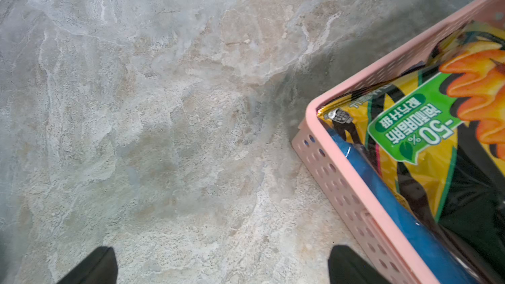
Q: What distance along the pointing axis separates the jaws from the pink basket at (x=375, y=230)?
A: about 2.5 in
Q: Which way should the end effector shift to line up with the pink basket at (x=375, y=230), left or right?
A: right
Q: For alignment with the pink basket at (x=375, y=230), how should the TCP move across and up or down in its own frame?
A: 4.7 in right and 2.3 in down
